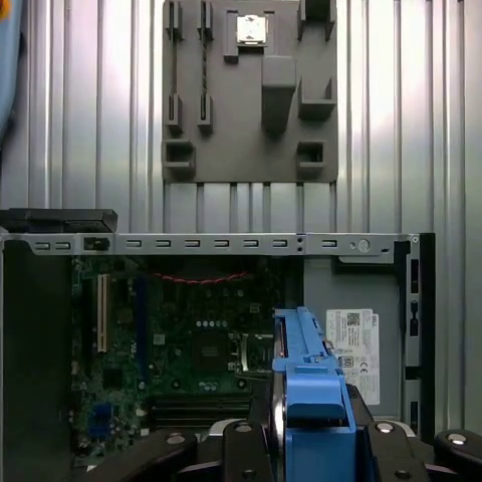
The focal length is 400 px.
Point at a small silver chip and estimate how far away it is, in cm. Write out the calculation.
Location: (251, 25)
Edges: (237, 30), (266, 30)
Size in pixels = 266 - 237 = 29 px
Actual size ≈ 3.4 cm
Distance from the camera = focal length × actual size / size in pixels = 400 × 3.4 / 29 = 46.9 cm
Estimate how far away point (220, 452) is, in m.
0.10
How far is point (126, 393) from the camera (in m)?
0.45
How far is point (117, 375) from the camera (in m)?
0.45
